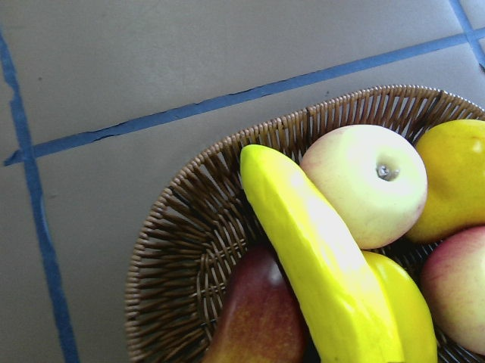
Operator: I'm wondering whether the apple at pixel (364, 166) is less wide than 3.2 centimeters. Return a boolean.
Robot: false
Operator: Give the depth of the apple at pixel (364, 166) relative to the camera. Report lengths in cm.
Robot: around 20.6 centimeters
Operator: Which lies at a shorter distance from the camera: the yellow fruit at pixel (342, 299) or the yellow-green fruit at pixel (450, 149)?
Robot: the yellow fruit
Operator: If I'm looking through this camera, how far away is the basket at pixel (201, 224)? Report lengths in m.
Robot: around 0.250 meters
